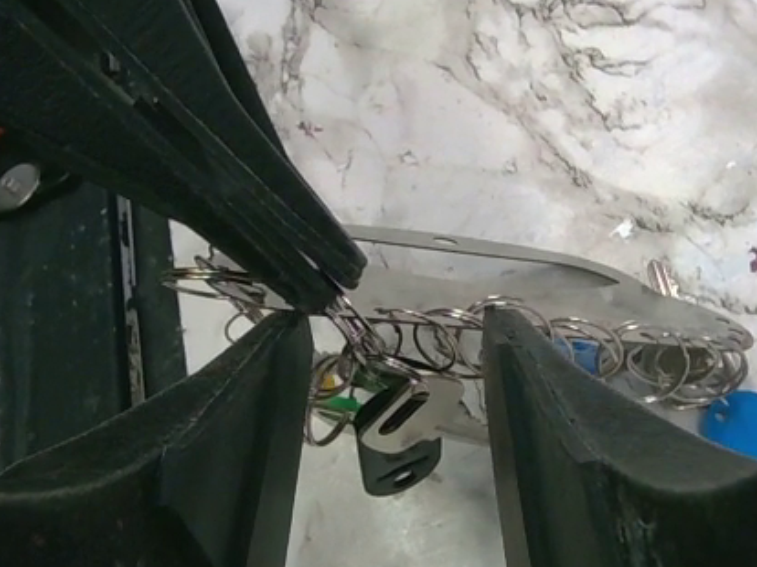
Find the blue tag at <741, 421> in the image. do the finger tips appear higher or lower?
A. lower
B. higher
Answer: B. higher
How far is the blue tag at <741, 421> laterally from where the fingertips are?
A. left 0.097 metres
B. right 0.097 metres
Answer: B. right 0.097 metres
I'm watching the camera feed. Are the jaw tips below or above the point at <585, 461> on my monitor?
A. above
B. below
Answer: A. above
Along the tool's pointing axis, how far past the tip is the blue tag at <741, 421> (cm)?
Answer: 0.8 centimetres
